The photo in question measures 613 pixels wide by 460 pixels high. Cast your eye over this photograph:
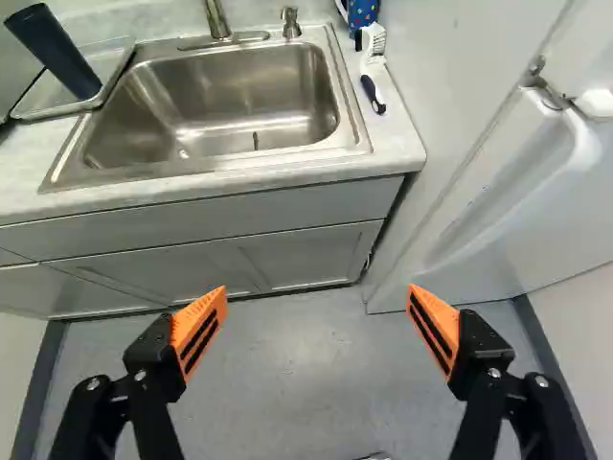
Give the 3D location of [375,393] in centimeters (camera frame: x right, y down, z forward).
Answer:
(25.8, 65.7, 97.0)

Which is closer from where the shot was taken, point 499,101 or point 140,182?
point 499,101

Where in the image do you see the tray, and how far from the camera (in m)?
(111, 57), 0.621 m

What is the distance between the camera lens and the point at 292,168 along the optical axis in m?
0.408

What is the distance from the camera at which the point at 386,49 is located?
1.750ft

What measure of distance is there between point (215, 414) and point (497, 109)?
4.193 ft

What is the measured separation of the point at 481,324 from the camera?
0.123m

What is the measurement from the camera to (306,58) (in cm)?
63.4

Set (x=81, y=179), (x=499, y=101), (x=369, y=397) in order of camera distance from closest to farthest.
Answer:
(x=499, y=101) < (x=81, y=179) < (x=369, y=397)

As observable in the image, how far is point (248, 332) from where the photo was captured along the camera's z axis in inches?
42.96

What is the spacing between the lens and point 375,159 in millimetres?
409

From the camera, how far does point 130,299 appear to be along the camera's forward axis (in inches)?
37.52

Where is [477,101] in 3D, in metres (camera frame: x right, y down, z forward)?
(0.198, -0.168, 0.276)

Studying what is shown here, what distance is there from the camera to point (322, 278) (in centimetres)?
100.8

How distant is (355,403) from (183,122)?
1.247m

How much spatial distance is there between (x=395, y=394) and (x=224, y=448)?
723 millimetres

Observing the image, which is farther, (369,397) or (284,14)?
(369,397)

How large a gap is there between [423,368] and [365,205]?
888 millimetres
